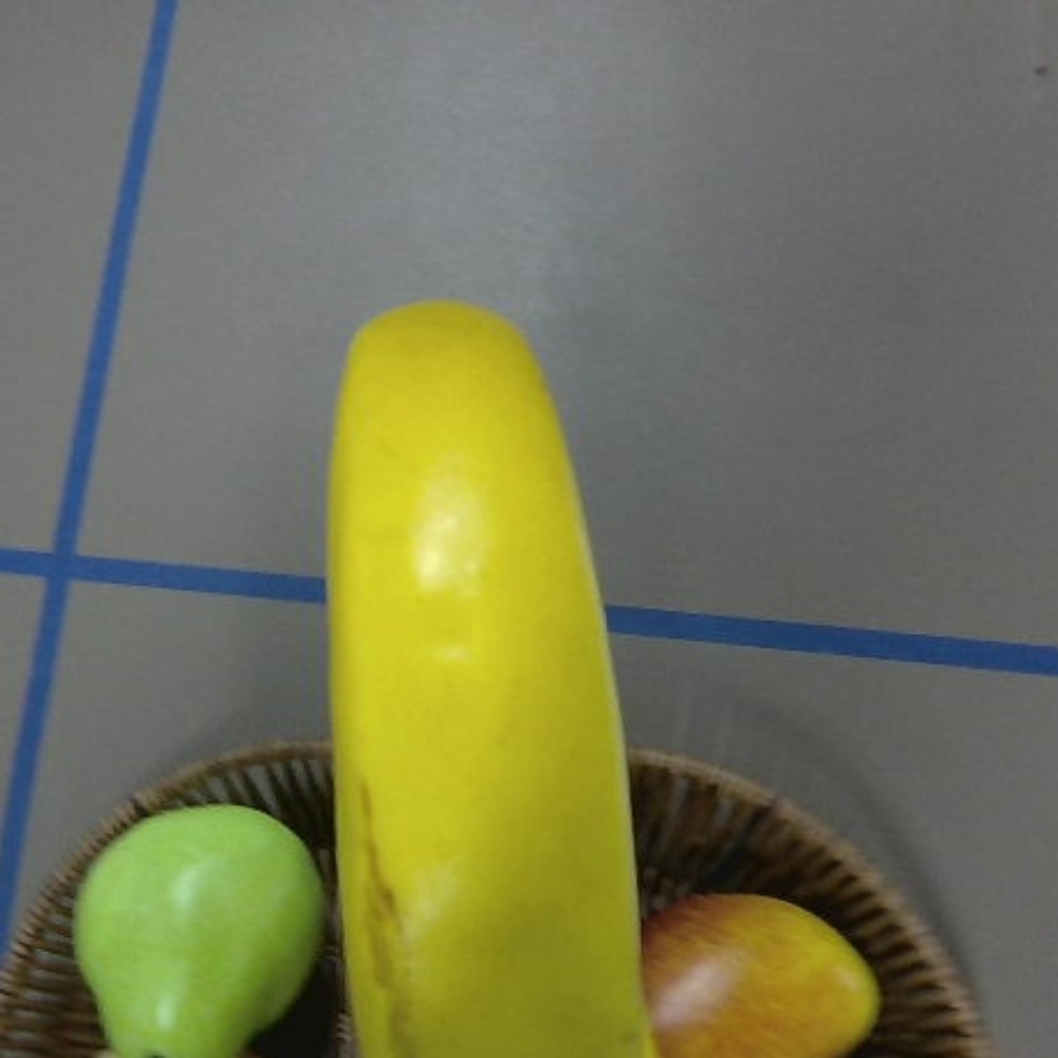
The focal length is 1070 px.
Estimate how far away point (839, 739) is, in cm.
37.3
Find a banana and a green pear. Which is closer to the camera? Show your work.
Banana: at (475, 767), depth ≈ 12.8 cm
Green pear: at (200, 924), depth ≈ 30.8 cm
Comparison: 12.8 < 30.8
Closer to the camera: banana
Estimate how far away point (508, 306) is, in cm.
42.7
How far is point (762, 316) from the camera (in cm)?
41.2
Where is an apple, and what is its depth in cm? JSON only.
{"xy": [753, 980], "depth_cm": 29.0}
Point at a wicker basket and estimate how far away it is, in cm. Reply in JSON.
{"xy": [735, 811], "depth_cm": 33.1}
